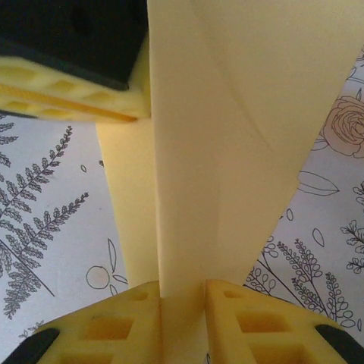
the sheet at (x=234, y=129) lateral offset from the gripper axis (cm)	1.7 right
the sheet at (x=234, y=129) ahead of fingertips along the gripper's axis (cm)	3.4
